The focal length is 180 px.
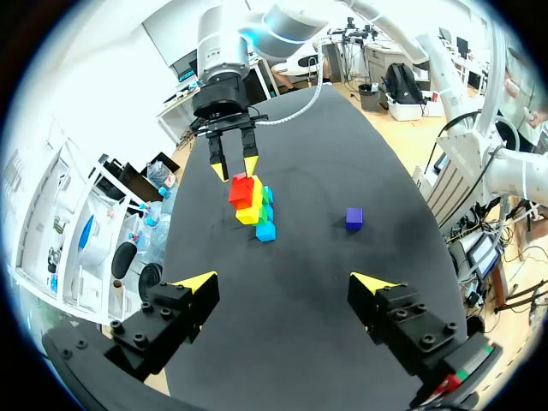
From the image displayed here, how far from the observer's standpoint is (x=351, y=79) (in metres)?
2.163

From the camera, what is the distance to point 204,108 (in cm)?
20.6

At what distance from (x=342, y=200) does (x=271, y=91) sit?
2.664 m

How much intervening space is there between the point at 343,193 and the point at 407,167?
1.218m

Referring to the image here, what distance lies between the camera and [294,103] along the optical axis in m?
0.645

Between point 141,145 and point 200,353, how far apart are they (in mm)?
2729

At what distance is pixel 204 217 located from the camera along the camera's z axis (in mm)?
461

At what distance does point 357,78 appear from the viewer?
2154mm

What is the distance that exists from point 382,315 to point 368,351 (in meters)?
0.246

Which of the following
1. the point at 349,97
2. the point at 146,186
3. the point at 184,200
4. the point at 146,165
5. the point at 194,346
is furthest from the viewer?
the point at 349,97

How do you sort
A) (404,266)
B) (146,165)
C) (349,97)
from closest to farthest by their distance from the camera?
(404,266) < (146,165) < (349,97)

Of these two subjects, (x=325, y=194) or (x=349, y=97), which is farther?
(x=349, y=97)

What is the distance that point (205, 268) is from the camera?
1.237ft

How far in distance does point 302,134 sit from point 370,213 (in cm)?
32.0

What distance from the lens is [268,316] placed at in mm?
286

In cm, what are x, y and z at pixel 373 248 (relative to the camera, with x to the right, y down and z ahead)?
(16.6, 7.1, 29.2)

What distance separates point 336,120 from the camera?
51.1 centimetres

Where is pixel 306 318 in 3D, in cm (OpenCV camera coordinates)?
(4.2, 18.7, 26.6)

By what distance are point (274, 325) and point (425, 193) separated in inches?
38.28

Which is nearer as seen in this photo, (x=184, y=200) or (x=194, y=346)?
(x=194, y=346)

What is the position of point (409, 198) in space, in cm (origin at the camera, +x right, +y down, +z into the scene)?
(27.0, -2.4, 31.4)

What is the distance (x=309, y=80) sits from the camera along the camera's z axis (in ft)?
6.392

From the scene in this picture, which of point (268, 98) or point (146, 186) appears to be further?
point (268, 98)
